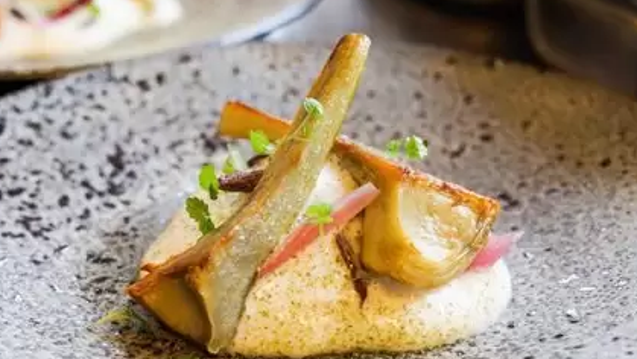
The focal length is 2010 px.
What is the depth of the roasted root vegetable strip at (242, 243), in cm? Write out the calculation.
Opposite edges: (370, 39), (167, 324)
True size: about 9.3 cm
Apparent size = sqrt((370 - 167)^2 + (324 - 39)^2) = 350 px
Distance = focal length * true size / apparent size = 2010 * 9.3 / 350 = 53.4 cm
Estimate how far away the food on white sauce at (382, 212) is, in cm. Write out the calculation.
Opposite edges: (129, 285), (510, 285)
True size: about 10.2 cm
Apparent size = 510 - 129 = 381 px
Distance = focal length * true size / apparent size = 2010 * 10.2 / 381 = 53.8 cm
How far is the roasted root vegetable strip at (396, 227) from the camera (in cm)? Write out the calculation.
Opposite edges: (218, 132), (485, 243)
True size: about 7.8 cm
Apparent size = sqrt((485 - 218)^2 + (243 - 132)^2) = 289 px
Distance = focal length * true size / apparent size = 2010 * 7.8 / 289 = 54.2 cm
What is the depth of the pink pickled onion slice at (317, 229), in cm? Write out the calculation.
Opposite edges: (258, 270), (378, 191)
True size: about 3.8 cm
Apparent size = sqrt((378 - 258)^2 + (270 - 191)^2) = 144 px
Distance = focal length * true size / apparent size = 2010 * 3.8 / 144 = 53.0 cm
